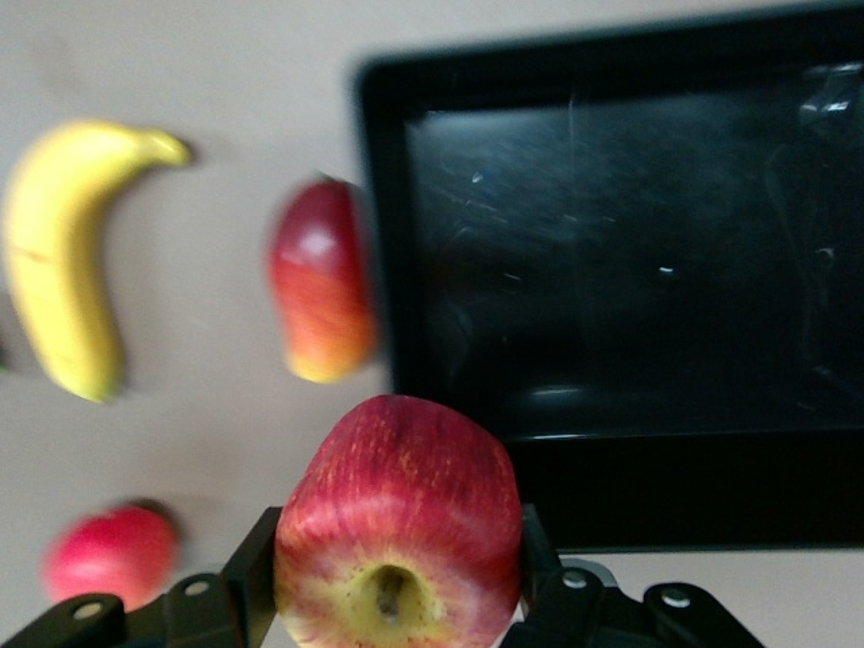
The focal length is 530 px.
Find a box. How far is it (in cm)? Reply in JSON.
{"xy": [614, 290], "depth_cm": 31.5}
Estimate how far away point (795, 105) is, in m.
0.273
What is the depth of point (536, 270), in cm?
31.5
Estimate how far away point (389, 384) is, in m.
0.255
